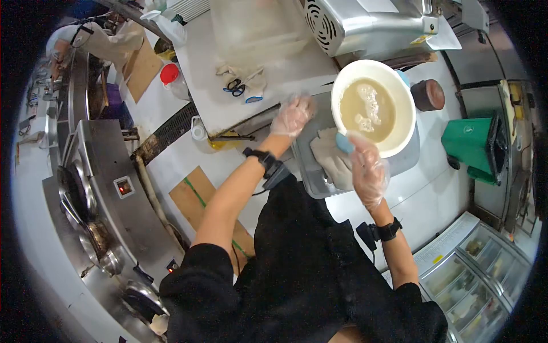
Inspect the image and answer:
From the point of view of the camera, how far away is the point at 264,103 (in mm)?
589

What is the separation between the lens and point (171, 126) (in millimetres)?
1262

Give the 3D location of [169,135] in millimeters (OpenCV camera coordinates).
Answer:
(-938, -354, 1269)

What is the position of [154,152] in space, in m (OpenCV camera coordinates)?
(-1.109, -0.223, 1.277)

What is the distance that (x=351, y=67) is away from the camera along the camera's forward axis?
0.343m

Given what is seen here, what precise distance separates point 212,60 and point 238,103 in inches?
8.13

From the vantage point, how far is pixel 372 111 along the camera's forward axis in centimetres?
41.3

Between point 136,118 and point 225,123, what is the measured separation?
4.761 feet

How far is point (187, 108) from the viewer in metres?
1.243

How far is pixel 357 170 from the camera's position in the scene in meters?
0.306

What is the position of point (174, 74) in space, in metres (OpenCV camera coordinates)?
(-0.555, -0.544, 0.696)

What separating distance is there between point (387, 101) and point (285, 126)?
0.315 metres

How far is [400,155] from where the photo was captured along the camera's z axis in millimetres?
462

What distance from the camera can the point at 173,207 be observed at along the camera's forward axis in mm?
1369

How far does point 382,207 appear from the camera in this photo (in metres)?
0.313
